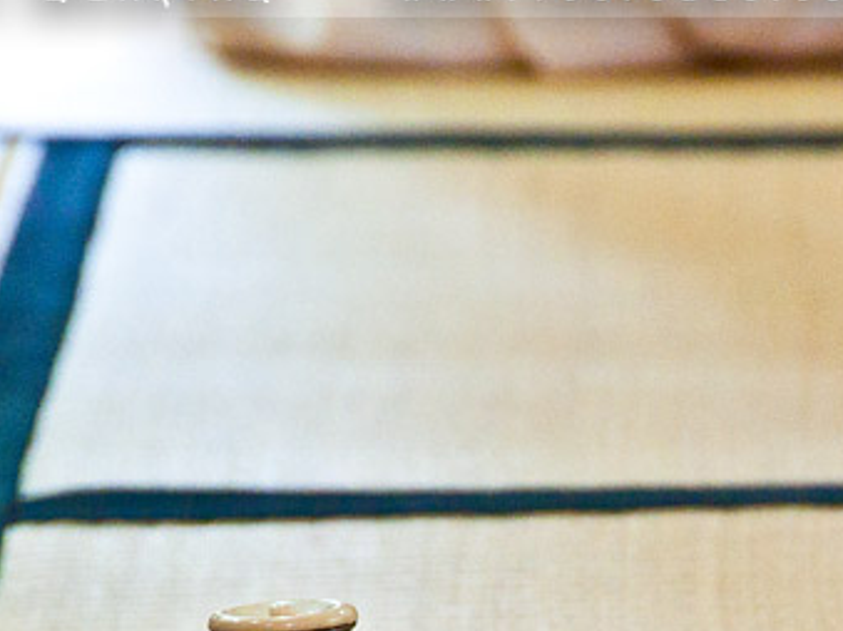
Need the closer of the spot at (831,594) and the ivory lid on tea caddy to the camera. ivory lid on tea caddy
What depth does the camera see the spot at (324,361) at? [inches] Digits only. 41.3
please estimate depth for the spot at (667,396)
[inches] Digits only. 40.3
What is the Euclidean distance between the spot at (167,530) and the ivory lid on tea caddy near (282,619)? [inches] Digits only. 11.3
